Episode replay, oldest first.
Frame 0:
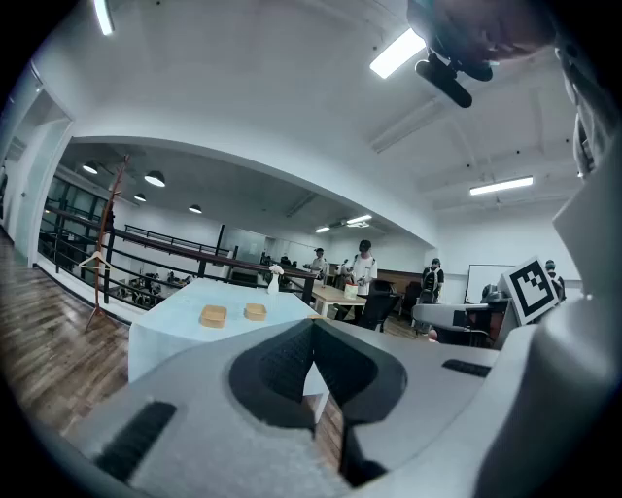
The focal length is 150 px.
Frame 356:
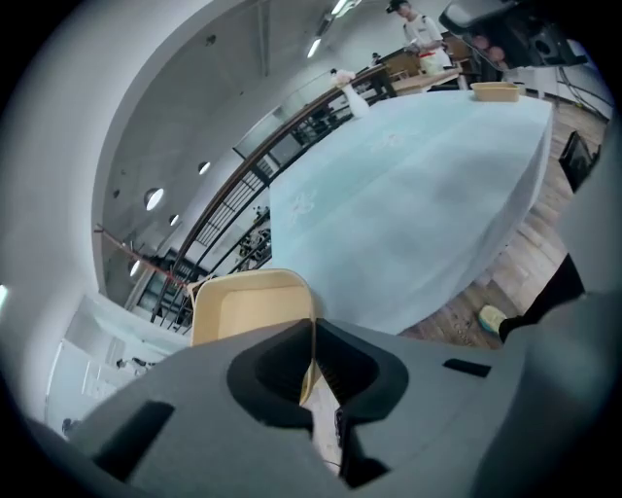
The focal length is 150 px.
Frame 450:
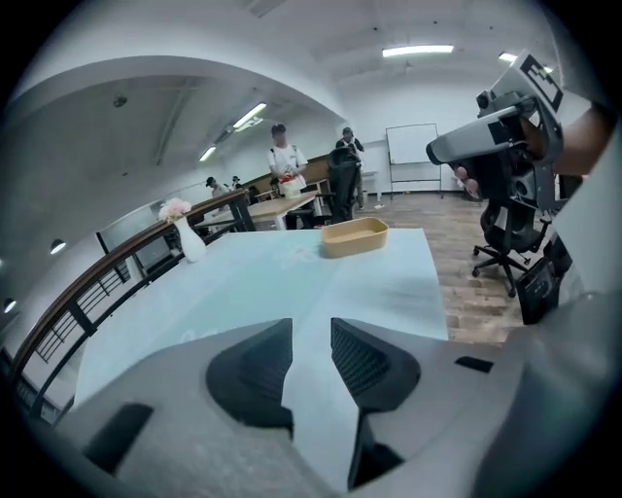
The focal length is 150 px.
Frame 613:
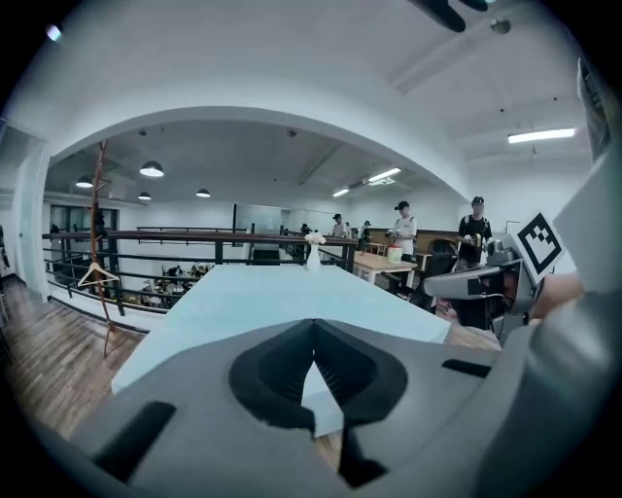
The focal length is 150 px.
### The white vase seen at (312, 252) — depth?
106 centimetres

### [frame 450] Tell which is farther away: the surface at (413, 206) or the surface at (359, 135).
the surface at (359, 135)

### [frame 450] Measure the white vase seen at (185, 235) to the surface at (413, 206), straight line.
341 centimetres

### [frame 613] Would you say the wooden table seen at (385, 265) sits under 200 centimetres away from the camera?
yes

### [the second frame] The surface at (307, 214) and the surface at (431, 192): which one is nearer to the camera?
the surface at (431, 192)

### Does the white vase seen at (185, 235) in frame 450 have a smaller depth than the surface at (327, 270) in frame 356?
no

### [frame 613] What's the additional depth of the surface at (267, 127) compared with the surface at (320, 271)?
169 centimetres

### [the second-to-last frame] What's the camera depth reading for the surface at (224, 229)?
96 centimetres

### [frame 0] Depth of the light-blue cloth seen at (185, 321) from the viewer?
48 centimetres

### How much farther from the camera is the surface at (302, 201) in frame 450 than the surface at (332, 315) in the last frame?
88 centimetres

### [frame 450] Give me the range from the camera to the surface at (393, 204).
289 centimetres

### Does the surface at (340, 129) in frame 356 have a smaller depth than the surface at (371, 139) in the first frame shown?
yes

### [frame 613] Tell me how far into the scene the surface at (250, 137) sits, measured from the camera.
309 centimetres

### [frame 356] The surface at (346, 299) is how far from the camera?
18 centimetres

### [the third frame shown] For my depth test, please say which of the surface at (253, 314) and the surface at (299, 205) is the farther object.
the surface at (299, 205)

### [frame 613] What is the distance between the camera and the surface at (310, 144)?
348 centimetres

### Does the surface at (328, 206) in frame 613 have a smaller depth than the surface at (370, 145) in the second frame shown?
no

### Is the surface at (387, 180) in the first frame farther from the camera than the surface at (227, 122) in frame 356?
no

